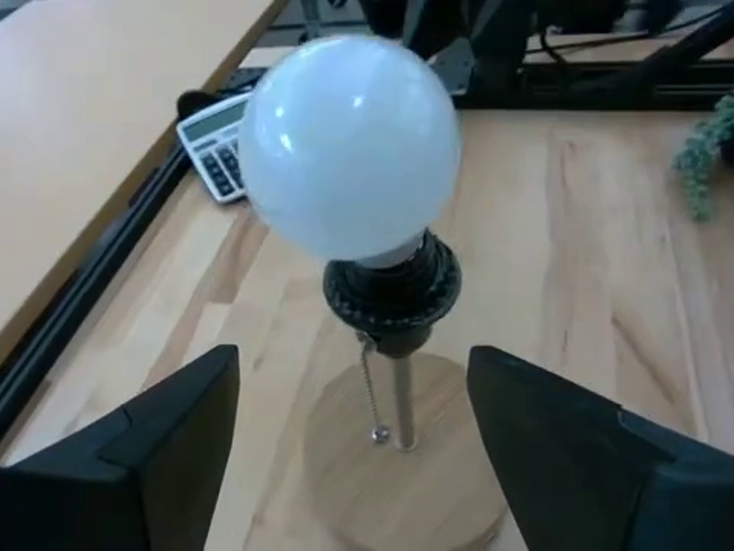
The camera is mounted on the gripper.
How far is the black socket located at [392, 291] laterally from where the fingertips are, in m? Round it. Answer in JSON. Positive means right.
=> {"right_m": 0.02}
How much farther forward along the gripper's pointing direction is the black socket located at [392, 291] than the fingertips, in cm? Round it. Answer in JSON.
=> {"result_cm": 8}
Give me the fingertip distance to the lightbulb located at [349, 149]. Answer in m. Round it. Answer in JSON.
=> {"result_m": 0.05}
